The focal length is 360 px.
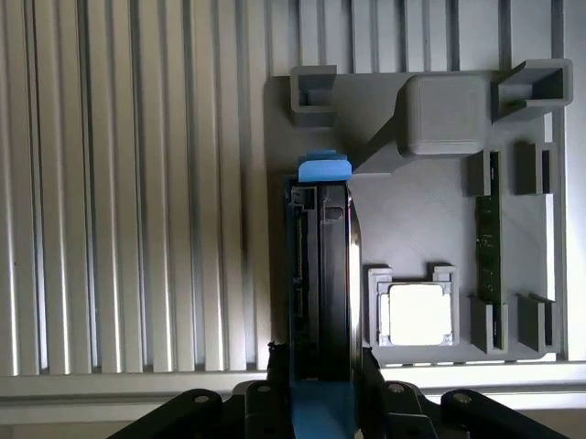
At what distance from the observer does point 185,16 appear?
0.27 metres

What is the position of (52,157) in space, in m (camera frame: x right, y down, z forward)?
(-0.181, -0.050, 0.270)

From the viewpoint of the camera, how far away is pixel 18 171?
0.27 metres

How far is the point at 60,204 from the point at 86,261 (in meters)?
0.05

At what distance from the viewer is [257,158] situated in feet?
0.88

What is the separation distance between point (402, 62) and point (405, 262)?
5.88 inches

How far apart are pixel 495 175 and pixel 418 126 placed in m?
0.15

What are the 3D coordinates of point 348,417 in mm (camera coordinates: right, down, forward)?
(17, 59, 109)

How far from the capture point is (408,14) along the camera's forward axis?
0.872 ft

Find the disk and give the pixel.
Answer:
[320, 275]

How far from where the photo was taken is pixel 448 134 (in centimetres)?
12.7

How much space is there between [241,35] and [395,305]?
0.23 meters

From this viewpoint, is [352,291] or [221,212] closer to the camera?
[352,291]

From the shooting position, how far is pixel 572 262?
0.887ft

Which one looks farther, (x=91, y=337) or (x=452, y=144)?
(x=91, y=337)

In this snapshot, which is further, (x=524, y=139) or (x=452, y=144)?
(x=524, y=139)

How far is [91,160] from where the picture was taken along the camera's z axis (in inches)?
10.66

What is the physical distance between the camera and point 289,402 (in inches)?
4.35
